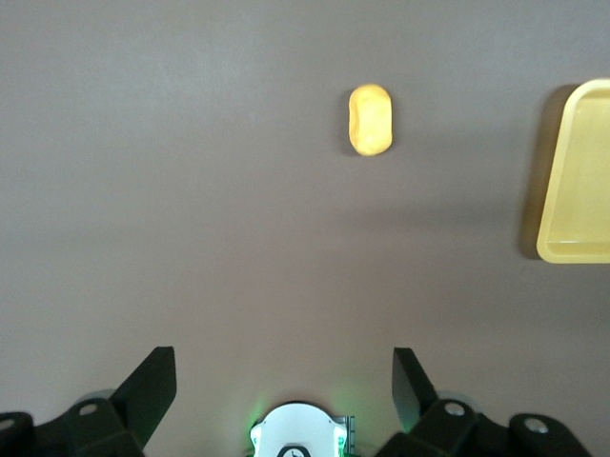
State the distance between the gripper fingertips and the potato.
37.3cm.
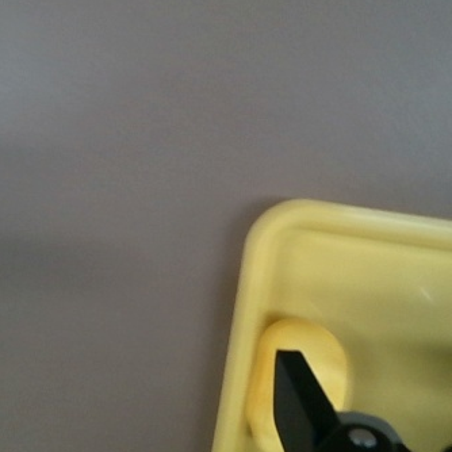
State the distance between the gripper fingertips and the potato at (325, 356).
19.3cm.
